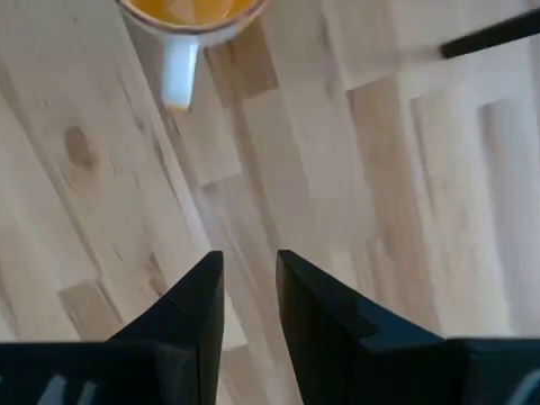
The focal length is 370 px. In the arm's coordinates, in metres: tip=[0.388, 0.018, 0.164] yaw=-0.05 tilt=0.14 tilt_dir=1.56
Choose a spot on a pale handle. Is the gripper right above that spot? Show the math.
Pale handle: at (181, 48)
Spot straight below the gripper: (235, 177)
Offset right in the image ≈ -0.030 m
Offset up in the image ≈ 0.075 m
Image right, in the arm's axes = (cos(yaw), sin(yaw)) = (cos(-0.05), sin(-0.05)) = (0.999, -0.050)
Image up, in the arm's axes = (-sin(yaw), cos(yaw)) = (0.050, 0.999)
Move = offset right × image right + offset up × image up = -0.030 × (0.999, -0.050) + 0.075 × (0.050, 0.999) = (-0.026, 0.076) m
Target = tip + move = (0.388, 0.018) + (-0.026, 0.076) = (0.362, 0.094) m
Length of the move = √((-0.026)² + 0.076²) = 0.080 m
Lined up (within 0.02 m)? 0.080 ≥ 0.02, so no
